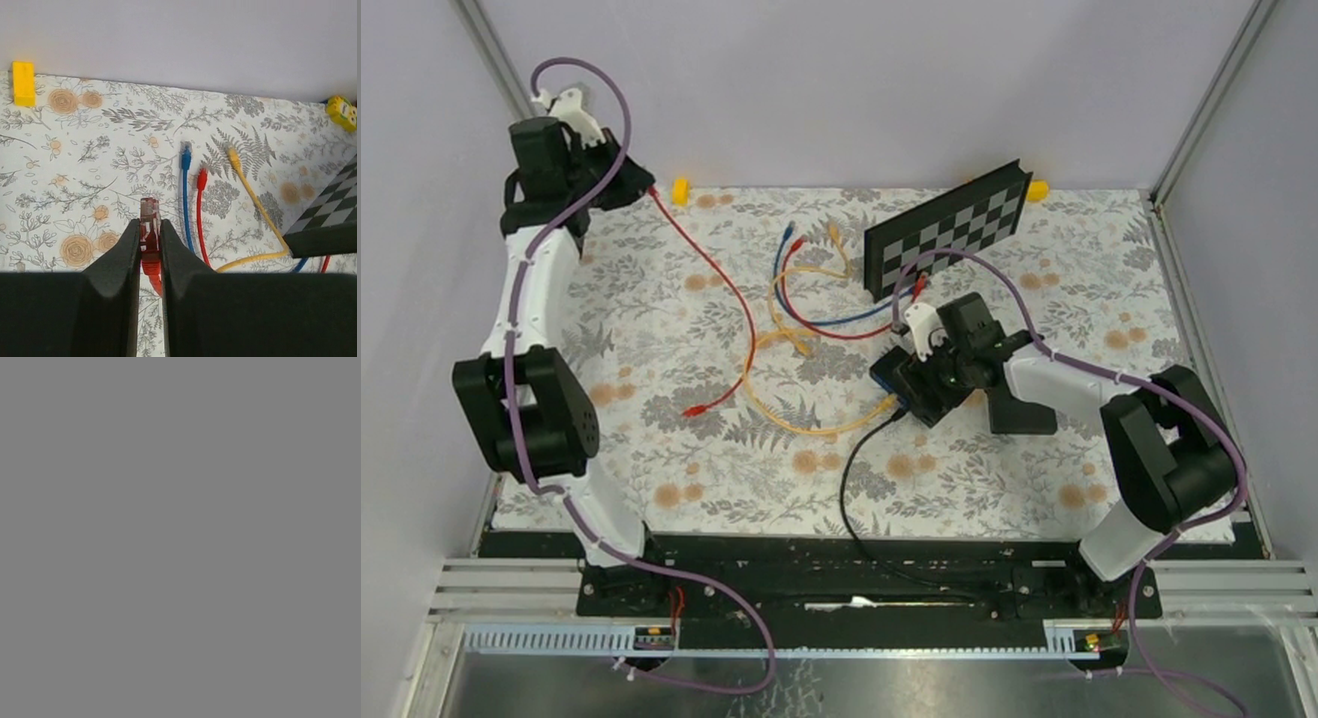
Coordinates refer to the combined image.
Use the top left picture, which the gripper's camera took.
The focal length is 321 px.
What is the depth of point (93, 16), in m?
0.356
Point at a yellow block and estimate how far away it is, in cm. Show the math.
Location: (24, 82)
Edge pixels: (22, 62), (25, 106)
Apparent size = √((25 - 22)² + (106 - 62)²) = 44 px
Physical size ≈ 5.7 cm
Distance from the camera = focal length · physical size / apparent size = 321 · 5.7 / 44 = 41.6 cm
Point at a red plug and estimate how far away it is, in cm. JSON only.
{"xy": [148, 212], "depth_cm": 13.7}
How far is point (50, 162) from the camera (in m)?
0.409
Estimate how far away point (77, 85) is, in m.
0.454
